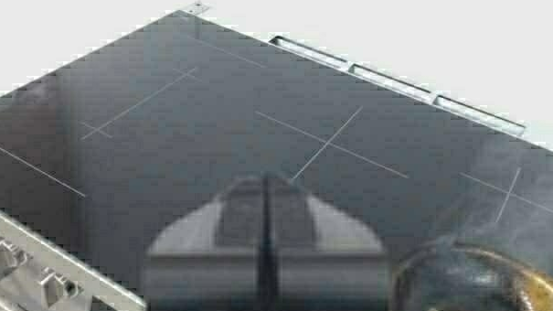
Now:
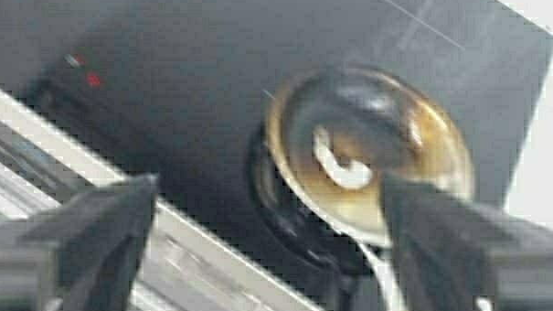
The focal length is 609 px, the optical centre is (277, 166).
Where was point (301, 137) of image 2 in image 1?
out of view
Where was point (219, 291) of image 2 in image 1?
out of view
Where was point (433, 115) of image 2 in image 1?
[543, 284]
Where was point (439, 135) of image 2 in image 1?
[552, 303]
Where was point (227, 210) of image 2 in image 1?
out of view
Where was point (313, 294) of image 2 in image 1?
out of view
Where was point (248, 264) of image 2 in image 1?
out of view
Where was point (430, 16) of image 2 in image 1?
[521, 191]
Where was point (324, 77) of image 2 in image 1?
[428, 260]
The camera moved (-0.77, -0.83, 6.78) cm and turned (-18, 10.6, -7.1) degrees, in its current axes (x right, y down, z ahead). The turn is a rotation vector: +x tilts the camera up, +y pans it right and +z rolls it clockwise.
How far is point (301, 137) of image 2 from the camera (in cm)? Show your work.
Same point in image 1: out of view, so can't triangulate
Depth ≈ 53.5 cm
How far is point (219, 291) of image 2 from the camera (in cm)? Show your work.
Same point in image 1: out of view, so can't triangulate
Depth ≈ 48.8 cm
